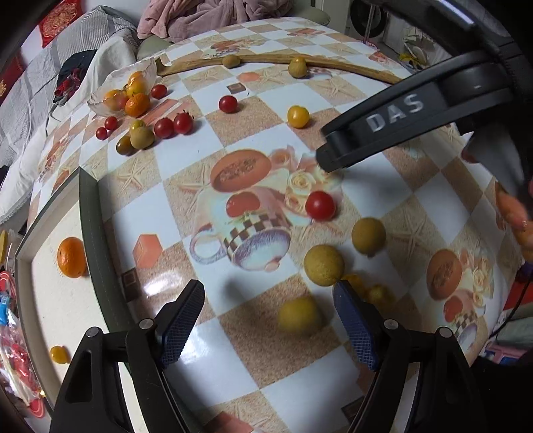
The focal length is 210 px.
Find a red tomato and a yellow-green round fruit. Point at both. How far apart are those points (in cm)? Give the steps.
Red tomato: at (320, 208), depth ≈ 13.8 cm
Yellow-green round fruit: at (322, 260), depth ≈ 12.3 cm
Difference in the image plane ≈ 3.4 cm
Depth difference = 13.8 − 12.3 = 1.5 cm
Straight-line distance = √(difference in the image plane² + depth difference²) = √(3.4² + 1.5²) = 3.7 cm
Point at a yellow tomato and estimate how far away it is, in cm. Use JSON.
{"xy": [298, 116], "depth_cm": 17.2}
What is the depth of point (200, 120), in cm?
19.7
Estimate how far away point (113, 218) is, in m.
0.161
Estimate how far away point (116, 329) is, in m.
0.099
